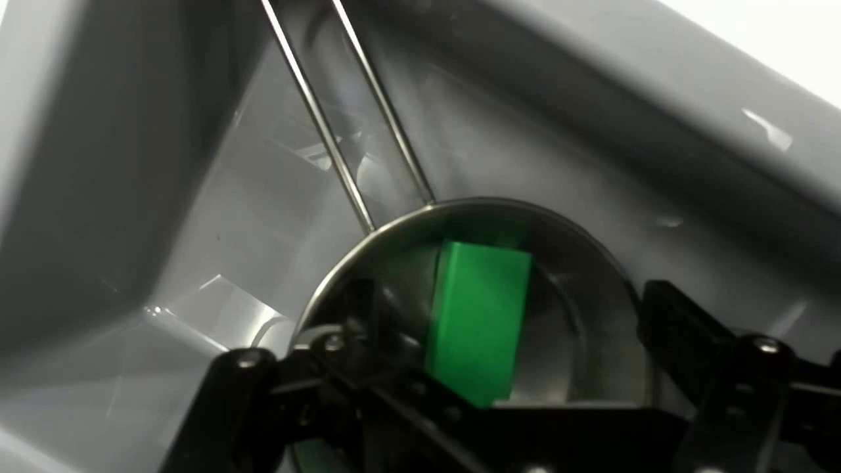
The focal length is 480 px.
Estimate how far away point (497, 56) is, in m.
0.130
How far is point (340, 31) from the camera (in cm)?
16.4
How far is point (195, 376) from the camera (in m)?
0.182
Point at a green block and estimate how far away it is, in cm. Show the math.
Location: (483, 271)
Edge pixels: (431, 320), (519, 332)
Apparent size = √((519 - 431)² + (332 - 320)²) = 89 px
Physical size ≈ 2.9 cm
Depth = focal length · physical size / apparent size = 480 · 2.9 / 89 = 15.6 cm
